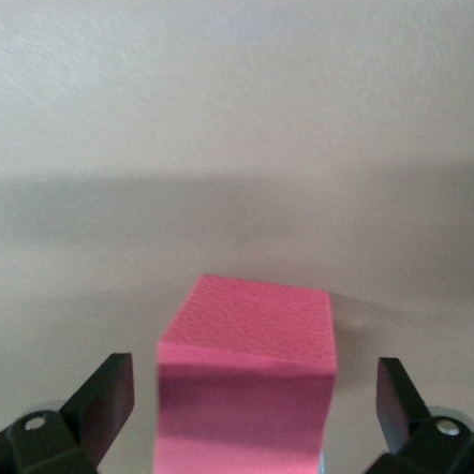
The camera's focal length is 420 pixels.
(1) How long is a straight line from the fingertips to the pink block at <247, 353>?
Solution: The distance separating the pink block at <247, 353> from the fingertips is 1.4 in.
